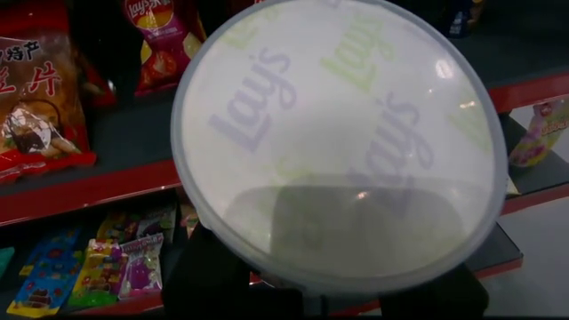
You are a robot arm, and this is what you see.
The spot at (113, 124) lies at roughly 45 cm from the camera.
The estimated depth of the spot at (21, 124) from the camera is 38 cm.
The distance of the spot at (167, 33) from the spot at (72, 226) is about 69 cm.
